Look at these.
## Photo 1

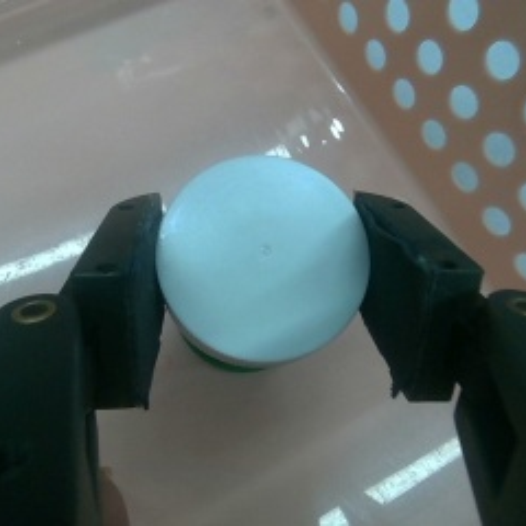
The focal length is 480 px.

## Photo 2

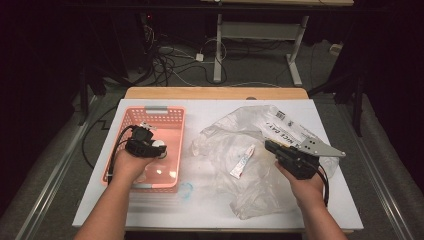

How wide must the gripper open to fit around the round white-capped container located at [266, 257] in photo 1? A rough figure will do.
Just about 0.04 m.
